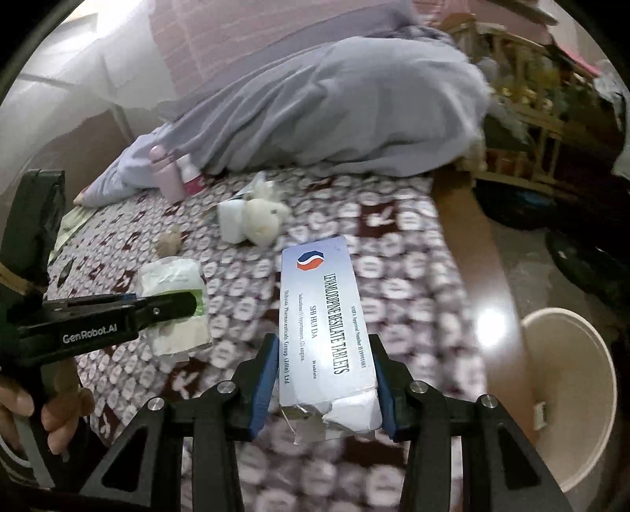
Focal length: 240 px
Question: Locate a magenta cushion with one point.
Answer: I don't see the magenta cushion anywhere in the frame.

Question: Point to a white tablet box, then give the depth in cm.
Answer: <327, 335>, 11 cm

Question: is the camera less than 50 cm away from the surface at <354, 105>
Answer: Yes

